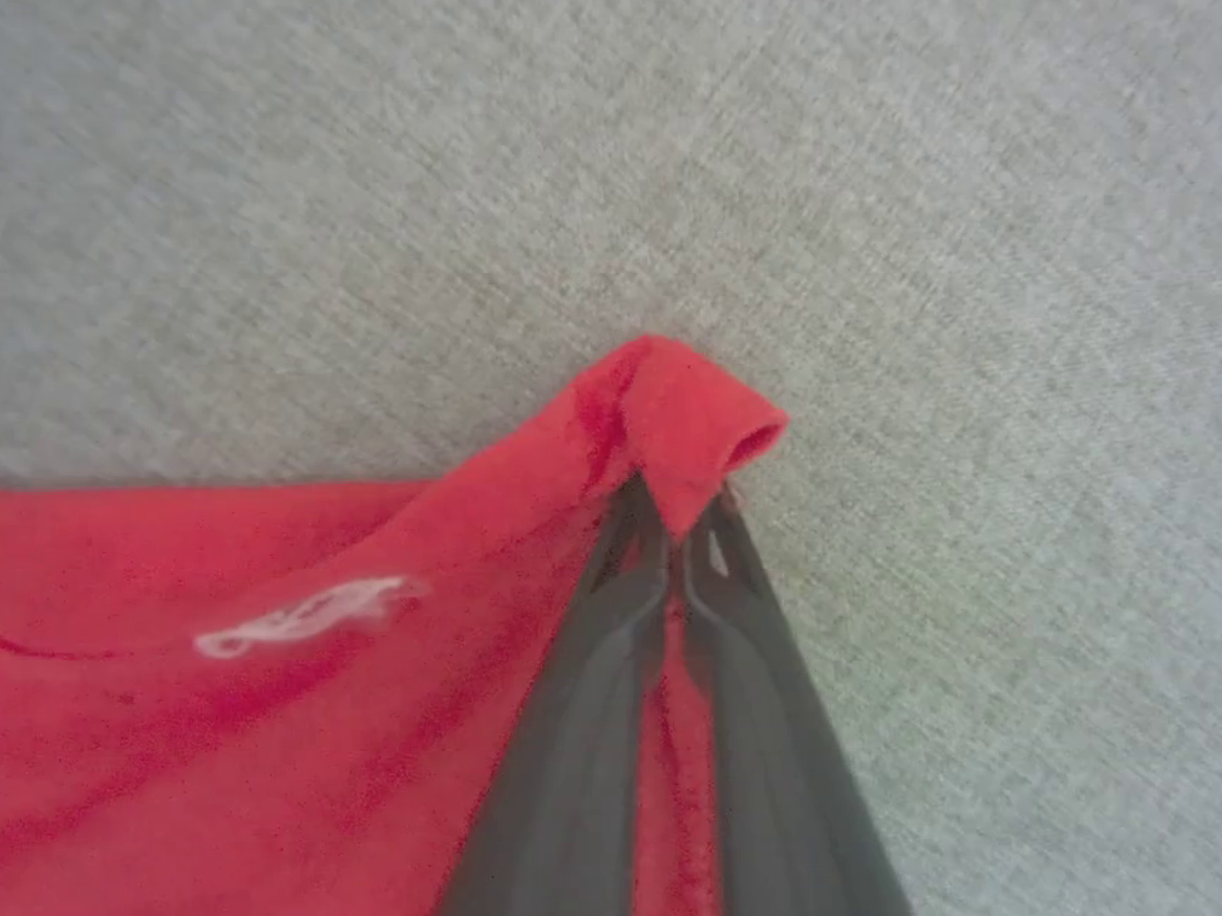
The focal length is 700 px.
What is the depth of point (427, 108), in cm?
10.3
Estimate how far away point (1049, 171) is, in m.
0.120
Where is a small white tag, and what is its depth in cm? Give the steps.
Pixel: (306, 612)
Endpoints: (196, 647), (421, 584)
Size in pixels = √((421 − 196)² + (647 − 584)²) = 234 px
True size ≈ 3.1 cm
Depth = focal length × true size ÷ size in pixels = 700 × 3.1 ÷ 234 = 9.3 cm
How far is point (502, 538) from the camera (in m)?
0.099
